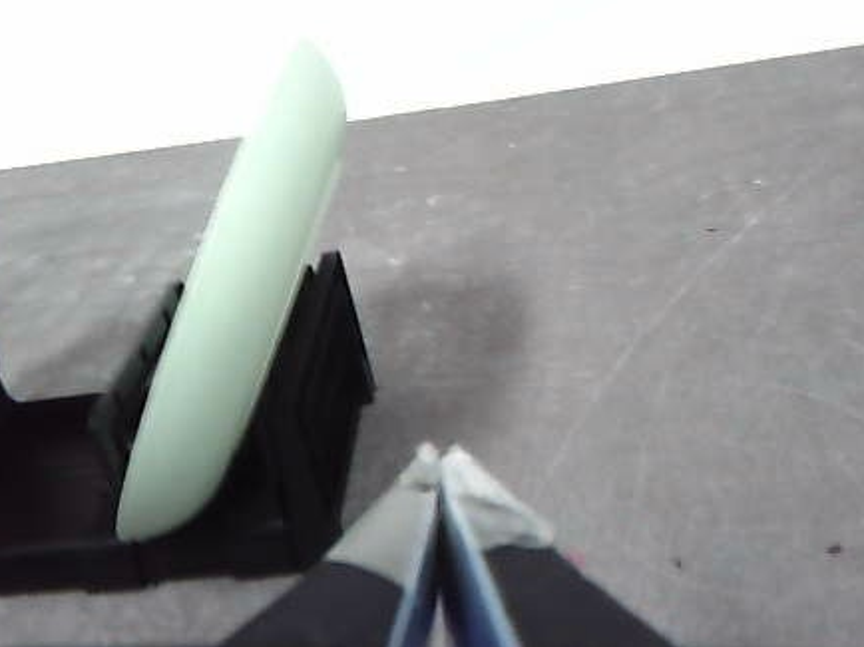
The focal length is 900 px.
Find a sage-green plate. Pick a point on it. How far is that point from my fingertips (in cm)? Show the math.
Where the fingertips would meet: at (440, 477), depth ≈ 13.4 cm
Sage-green plate: at (239, 299), depth ≈ 25.7 cm
Ahead = object depth - fingertip depth = 25.7 - 13.4 = 12.3 cm
Right of the fingertips ≈ -5.8 cm
Down from the fingertips ≈ -2.7 cm
Total distance = √(ahead² + right² + down²) = √(12.3² + (-5.8)² + (-2.7)²) = 13.9 cm
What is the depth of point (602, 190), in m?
0.58
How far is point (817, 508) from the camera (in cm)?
32.6
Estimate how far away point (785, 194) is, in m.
0.53
